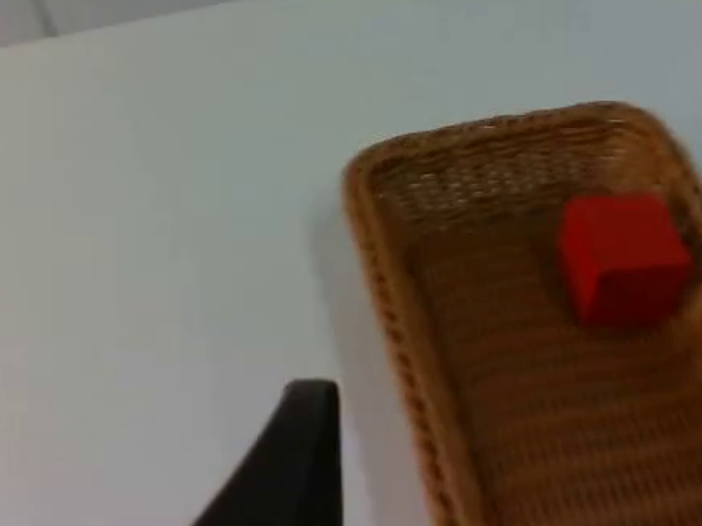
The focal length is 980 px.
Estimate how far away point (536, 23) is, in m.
0.744
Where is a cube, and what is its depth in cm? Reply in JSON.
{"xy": [621, 258], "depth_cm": 49.7}
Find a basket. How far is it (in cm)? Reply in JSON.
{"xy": [376, 240], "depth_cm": 51.8}
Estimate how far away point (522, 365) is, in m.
0.519
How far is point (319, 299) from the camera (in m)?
0.572
